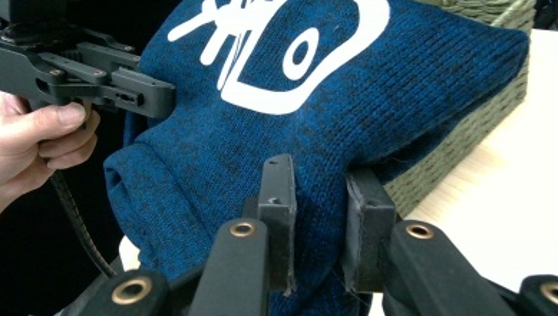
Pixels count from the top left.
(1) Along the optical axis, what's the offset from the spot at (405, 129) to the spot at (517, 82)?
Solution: The spot at (517, 82) is farther from the camera than the spot at (405, 129) by 224mm.
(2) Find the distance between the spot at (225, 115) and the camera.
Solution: The depth of the spot at (225, 115) is 156mm.
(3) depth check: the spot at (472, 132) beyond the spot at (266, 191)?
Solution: yep
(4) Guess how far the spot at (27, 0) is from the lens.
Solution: The distance between the lens and the spot at (27, 0) is 206mm.
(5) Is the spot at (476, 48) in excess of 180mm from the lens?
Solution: nope
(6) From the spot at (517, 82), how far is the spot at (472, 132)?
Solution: Taking depth into account, the spot at (517, 82) and the spot at (472, 132) are 69mm apart.
